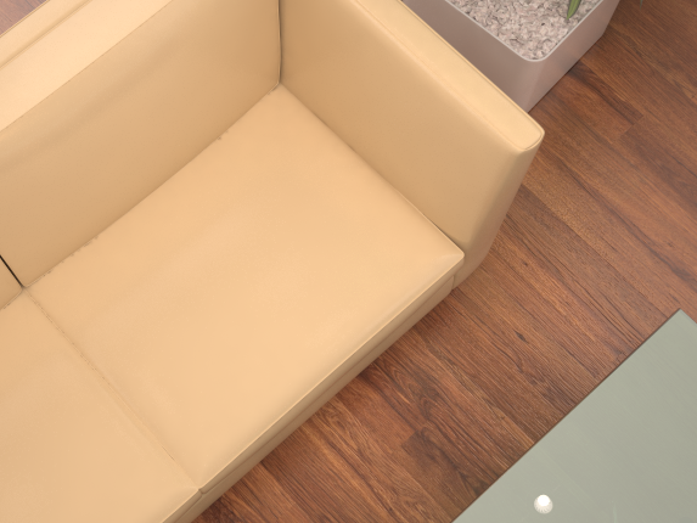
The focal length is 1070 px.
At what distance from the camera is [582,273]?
2.79m

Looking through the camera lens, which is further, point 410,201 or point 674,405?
point 410,201

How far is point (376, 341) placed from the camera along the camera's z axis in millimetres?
2300

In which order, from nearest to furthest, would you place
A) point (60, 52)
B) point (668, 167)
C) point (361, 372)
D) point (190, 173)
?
point (60, 52)
point (190, 173)
point (361, 372)
point (668, 167)

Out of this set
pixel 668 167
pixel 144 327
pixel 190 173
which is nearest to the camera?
pixel 144 327

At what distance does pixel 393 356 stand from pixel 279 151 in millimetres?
611

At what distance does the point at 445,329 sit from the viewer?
2.71 meters

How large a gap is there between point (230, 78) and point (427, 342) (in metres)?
0.84

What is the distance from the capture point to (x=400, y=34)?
6.84 ft

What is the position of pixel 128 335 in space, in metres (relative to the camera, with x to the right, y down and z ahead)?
(-0.47, 0.16, 2.24)

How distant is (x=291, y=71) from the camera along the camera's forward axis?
2.44 metres

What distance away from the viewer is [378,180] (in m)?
2.41

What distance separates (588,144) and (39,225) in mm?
1490

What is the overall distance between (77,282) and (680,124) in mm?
1650

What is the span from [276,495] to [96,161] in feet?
3.04

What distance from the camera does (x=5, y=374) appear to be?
2.20m

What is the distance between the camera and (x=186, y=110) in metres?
2.24

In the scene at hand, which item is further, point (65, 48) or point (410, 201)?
point (410, 201)

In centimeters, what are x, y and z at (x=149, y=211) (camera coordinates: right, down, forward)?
(-44, -11, 235)

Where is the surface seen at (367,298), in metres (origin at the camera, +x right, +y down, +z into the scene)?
(0.04, 0.08, 2.28)

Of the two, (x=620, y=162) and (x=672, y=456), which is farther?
(x=620, y=162)

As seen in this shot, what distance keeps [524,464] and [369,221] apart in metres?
0.63

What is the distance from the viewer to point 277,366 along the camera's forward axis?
2216 mm
